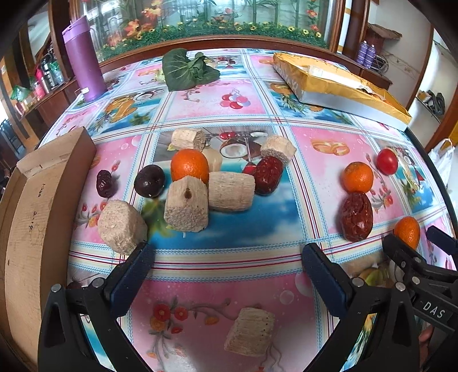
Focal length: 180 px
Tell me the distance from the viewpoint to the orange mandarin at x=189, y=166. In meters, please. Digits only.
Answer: 0.116
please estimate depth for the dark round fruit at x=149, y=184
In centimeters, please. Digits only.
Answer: 12.4
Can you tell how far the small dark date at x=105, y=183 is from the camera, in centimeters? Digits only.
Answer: 12.6
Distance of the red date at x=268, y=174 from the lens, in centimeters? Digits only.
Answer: 12.6
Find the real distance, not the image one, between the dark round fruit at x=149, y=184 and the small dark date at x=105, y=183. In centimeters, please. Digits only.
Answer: 4.8
